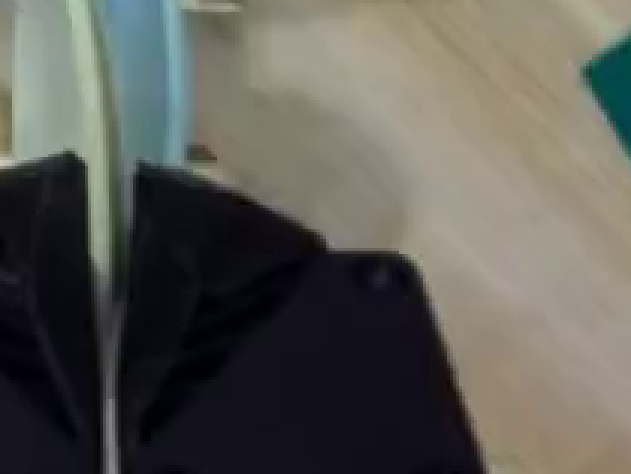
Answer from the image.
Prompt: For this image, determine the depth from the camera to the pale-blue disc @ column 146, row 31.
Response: The pale-blue disc @ column 146, row 31 sits about 26.3 centimetres away.

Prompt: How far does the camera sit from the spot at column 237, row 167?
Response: I'd say 38.6 centimetres.

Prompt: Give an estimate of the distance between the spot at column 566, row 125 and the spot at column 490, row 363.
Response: 9.1 centimetres

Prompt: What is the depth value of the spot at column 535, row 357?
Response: Around 43.9 centimetres.

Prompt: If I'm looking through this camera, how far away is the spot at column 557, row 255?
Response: Depth: 43.2 centimetres.

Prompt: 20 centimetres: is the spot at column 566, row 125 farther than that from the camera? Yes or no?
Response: yes

